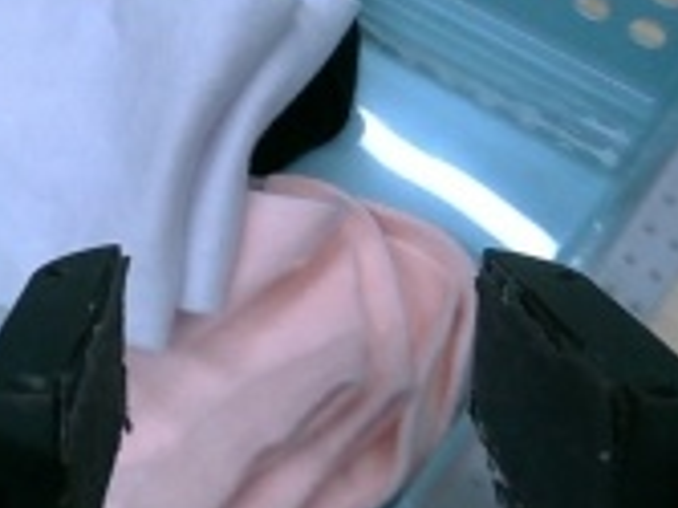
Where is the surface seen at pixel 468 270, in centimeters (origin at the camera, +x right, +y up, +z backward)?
(3.0, -0.4, -21.8)

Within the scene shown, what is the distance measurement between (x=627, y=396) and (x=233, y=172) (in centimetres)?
13.6

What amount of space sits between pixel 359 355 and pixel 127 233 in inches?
2.34

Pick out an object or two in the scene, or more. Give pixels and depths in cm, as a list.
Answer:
- white cloth [18, 140]: 20.9 cm
- pink cloth [278, 428]: 19.2 cm

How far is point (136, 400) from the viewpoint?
204 mm

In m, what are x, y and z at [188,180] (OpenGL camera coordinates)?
(-0.034, 0.016, -0.196)

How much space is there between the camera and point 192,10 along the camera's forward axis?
0.20 metres

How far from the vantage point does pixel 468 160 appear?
0.782 ft

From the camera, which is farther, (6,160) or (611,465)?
(6,160)

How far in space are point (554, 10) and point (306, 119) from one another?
0.07m

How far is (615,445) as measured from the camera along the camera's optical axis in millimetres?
73

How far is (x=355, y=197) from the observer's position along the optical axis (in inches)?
8.84

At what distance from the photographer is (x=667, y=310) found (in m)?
0.22

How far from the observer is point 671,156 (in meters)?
0.15

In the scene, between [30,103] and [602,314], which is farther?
[30,103]

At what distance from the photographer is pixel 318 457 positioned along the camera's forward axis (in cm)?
19.2

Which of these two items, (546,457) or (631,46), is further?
(631,46)

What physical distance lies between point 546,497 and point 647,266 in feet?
0.22
